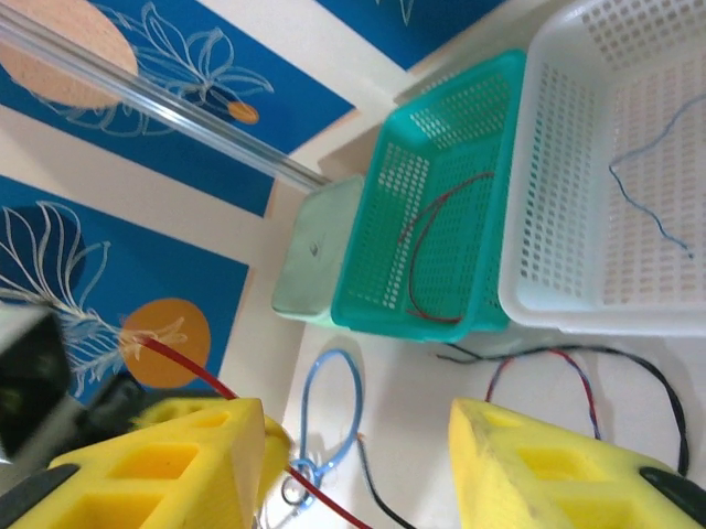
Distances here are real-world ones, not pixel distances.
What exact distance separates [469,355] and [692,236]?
0.846ft

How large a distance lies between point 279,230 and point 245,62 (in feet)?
1.178

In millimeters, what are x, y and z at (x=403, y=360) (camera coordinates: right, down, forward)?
(75, 139, 624)

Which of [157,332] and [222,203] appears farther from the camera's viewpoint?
[222,203]

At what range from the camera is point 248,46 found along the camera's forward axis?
659 millimetres

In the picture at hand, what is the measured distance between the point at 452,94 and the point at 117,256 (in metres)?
0.612

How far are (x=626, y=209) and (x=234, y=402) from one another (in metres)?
0.463

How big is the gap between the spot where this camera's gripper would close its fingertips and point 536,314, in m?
0.309

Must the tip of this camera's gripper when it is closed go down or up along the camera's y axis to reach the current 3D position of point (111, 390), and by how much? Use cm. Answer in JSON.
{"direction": "down", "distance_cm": 3.0}

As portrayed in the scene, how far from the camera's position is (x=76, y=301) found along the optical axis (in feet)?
2.327

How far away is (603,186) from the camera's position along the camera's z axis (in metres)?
0.456

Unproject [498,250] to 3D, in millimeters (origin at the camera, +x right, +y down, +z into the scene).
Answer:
(153, -14, 450)

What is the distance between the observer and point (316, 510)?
0.663 metres

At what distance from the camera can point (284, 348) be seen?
914mm

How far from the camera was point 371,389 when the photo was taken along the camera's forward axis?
2.161 feet

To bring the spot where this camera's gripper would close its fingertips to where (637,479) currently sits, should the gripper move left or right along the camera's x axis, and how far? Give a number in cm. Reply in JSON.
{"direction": "right", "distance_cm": 3.9}

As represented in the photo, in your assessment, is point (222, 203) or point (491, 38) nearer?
point (491, 38)

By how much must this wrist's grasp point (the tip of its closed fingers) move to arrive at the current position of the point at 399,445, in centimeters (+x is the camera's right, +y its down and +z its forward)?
(6.4, 20.7, 47.9)

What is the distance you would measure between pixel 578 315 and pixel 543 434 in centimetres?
29.5

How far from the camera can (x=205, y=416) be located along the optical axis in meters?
0.082

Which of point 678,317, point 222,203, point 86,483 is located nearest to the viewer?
point 86,483

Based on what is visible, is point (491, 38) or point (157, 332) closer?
point (491, 38)

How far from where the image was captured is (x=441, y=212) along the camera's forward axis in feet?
2.159

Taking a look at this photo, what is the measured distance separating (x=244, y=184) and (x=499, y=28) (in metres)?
0.569

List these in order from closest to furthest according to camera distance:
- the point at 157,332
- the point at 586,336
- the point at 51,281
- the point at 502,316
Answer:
the point at 586,336, the point at 502,316, the point at 51,281, the point at 157,332

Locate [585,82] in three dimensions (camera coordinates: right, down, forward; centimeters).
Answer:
(26.1, -20.3, 47.8)

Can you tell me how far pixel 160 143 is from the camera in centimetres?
82.2
